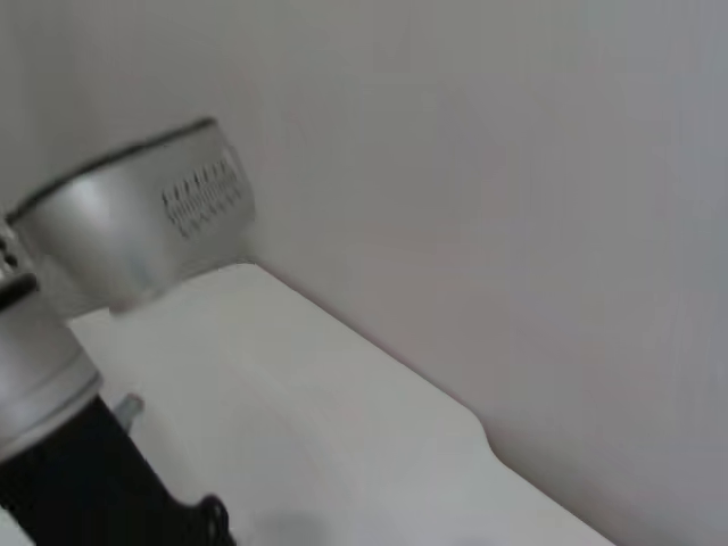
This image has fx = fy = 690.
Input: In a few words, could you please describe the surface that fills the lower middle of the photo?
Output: A smooth, pale flat surface
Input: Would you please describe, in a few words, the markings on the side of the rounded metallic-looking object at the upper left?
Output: Rows of small dark marks
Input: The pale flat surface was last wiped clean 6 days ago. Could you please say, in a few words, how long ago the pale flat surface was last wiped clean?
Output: 6 days ago
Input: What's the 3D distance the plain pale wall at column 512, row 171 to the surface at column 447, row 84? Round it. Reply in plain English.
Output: A string stretched from the plain pale wall at column 512, row 171 to the surface at column 447, row 84 would measure 0.07 metres.
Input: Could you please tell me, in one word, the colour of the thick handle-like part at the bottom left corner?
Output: Black
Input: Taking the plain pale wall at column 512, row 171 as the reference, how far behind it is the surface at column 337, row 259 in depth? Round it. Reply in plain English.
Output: Measured from the camera, the surface at column 337, row 259 sits behind the plain pale wall at column 512, row 171 by 0.20 metres.
